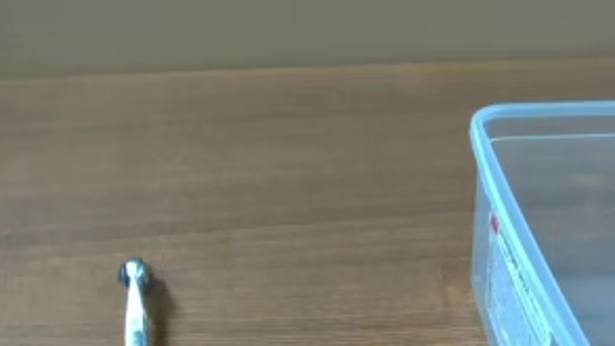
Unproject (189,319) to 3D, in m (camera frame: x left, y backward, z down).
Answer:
(0.060, -0.345, 0.075)

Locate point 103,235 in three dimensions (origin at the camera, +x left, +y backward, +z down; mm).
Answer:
(122, -406, 38)

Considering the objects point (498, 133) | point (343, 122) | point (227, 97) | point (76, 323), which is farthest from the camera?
point (227, 97)

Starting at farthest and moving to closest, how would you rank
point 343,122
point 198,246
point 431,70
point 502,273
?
point 431,70
point 343,122
point 198,246
point 502,273

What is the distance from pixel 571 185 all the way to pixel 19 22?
1.568 feet

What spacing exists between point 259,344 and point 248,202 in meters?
0.125

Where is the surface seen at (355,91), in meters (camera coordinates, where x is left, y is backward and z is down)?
(-0.040, -0.571, -0.067)

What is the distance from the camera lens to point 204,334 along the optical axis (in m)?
0.336

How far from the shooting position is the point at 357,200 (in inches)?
17.09

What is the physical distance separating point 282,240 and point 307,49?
0.858 feet

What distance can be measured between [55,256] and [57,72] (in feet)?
0.908

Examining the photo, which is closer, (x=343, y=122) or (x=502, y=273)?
(x=502, y=273)

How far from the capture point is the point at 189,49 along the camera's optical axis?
611 millimetres

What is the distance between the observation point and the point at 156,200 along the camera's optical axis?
1.439 ft

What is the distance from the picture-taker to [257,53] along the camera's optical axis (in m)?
0.615

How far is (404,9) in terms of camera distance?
59.9 cm

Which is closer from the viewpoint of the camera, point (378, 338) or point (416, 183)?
point (378, 338)

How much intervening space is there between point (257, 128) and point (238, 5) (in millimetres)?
136

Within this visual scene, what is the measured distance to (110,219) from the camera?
0.421 metres

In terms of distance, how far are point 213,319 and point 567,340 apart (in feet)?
0.630

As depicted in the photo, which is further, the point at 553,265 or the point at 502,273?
the point at 553,265

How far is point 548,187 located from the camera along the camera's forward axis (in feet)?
1.101

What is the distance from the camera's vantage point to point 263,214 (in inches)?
16.63
